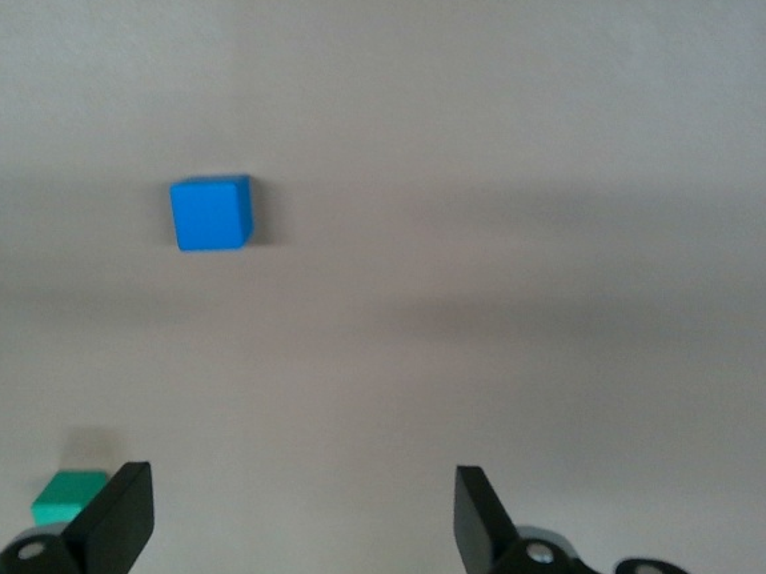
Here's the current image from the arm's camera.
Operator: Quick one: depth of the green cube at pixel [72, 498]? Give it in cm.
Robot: 49
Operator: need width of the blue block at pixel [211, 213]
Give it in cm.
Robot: 6
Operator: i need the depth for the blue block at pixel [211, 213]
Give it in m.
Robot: 0.37
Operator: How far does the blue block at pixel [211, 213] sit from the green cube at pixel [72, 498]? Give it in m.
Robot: 0.32
